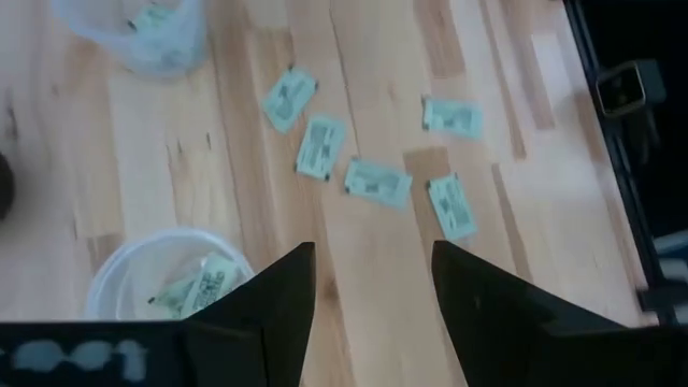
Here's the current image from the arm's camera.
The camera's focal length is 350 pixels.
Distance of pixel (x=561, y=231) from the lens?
That's 360 mm.
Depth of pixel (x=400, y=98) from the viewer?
Its depth is about 358 mm.
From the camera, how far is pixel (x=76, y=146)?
I'd estimate 309 mm.
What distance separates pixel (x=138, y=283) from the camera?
Maybe 298 mm.
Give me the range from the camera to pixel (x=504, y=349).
I'd say 67 mm.
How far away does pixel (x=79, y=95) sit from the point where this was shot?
Depth: 315 mm.
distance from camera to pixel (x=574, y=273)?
Depth: 354 mm.
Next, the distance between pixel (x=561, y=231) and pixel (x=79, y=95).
Just about 489 mm.
